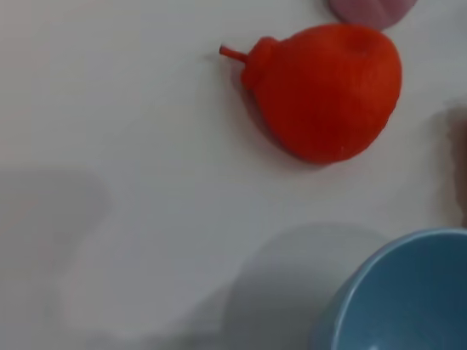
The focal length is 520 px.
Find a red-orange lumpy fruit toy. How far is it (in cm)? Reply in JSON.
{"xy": [324, 84], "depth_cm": 27.3}
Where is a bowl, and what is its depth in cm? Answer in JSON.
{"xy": [403, 302], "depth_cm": 23.7}
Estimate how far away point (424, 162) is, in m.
0.340
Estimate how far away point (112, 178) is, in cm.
27.4
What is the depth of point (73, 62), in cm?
30.3
